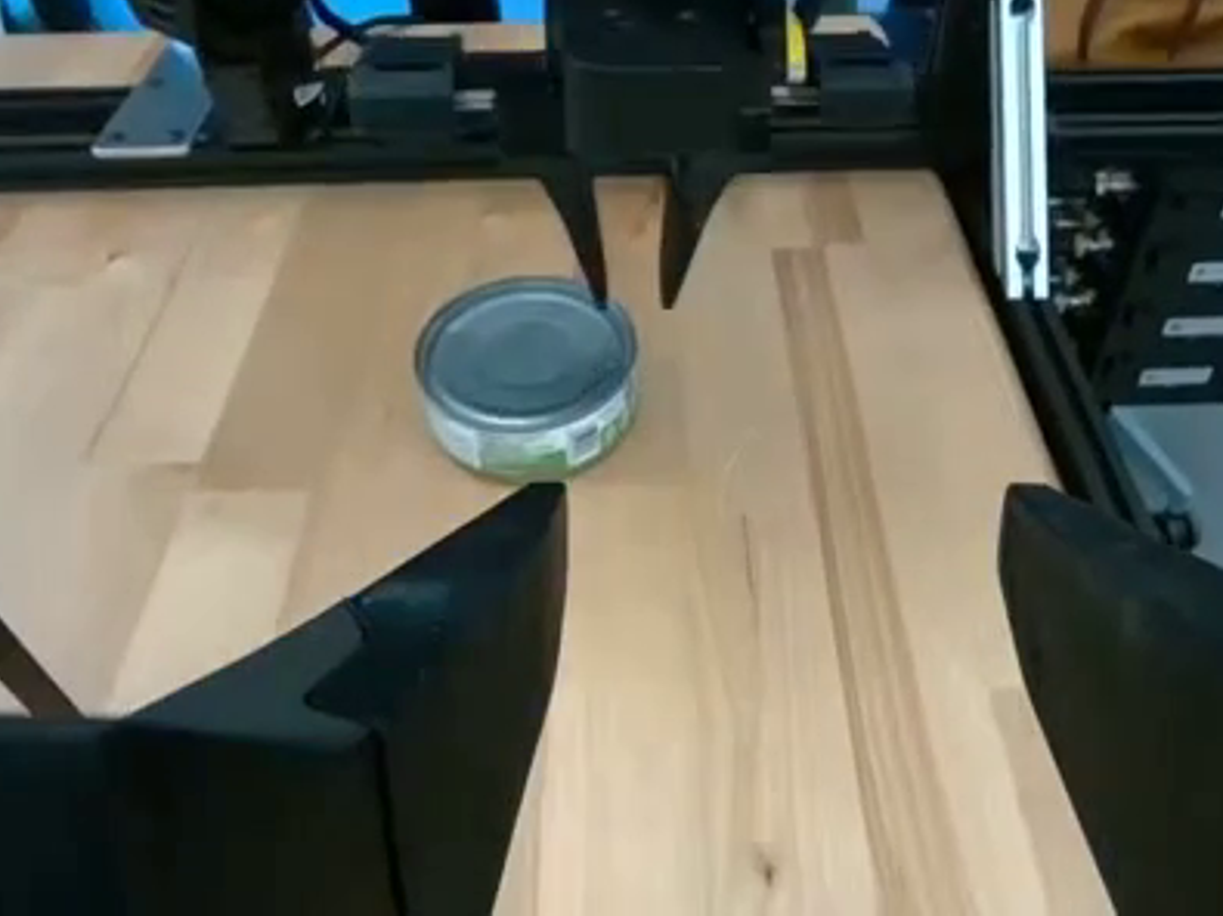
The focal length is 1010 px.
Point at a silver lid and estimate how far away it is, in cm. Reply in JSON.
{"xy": [524, 354], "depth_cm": 38.5}
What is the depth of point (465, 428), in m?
0.364
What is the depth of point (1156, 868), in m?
0.076
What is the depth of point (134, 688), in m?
0.320
